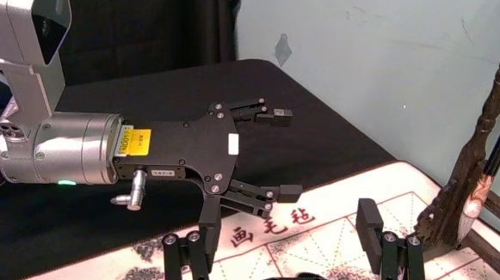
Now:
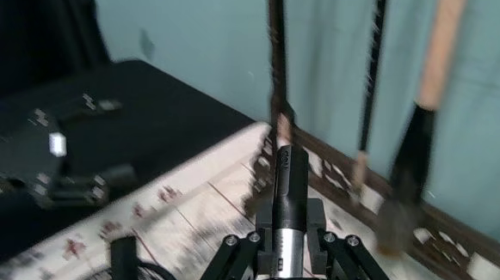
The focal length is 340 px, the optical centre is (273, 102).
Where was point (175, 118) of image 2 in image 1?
[309, 133]
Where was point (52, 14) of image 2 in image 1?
[199, 3]
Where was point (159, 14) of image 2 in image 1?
[308, 23]
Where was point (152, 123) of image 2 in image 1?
[286, 132]
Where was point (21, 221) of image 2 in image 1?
[161, 200]
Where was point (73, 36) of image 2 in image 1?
[211, 27]
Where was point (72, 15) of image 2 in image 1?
[216, 7]
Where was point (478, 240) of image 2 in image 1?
out of view
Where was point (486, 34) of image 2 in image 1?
out of view
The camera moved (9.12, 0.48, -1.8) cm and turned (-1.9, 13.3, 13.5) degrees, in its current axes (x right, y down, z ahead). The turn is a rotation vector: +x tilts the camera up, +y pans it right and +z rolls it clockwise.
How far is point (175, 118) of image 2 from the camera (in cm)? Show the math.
Match in image 1: (309, 133)
Lens distortion: small
With the camera's turn undone = (309, 133) rotated by (1.9, -13.3, -13.5) degrees = (235, 122)
Shift in x = 235 - 175 = 60 px
Pixels from centre = 235 - 273 = -38 px
Depth = (focal length * move right - pixels from centre * move ahead) / shift = (340 * 9.12 - (-38) * (-1.8)) / 60 = (3100.8 - 68.4) / 60 = 3032.4 / 60 = 50.5 cm
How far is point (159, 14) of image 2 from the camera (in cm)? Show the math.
Match in image 1: (308, 23)
Lens distortion: small
With the camera's turn undone = (308, 23) rotated by (1.9, -13.3, -13.5) degrees = (208, 14)
Shift in x = 208 - 159 = 49 px
Pixels from centre = 208 - 273 = -65 px
Depth = (focal length * move right - pixels from centre * move ahead) / shift = (340 * 9.12 - (-65) * (-1.8)) / 49 = (3100.8 - 117) / 49 = 2983.8 / 49 = 60.9 cm
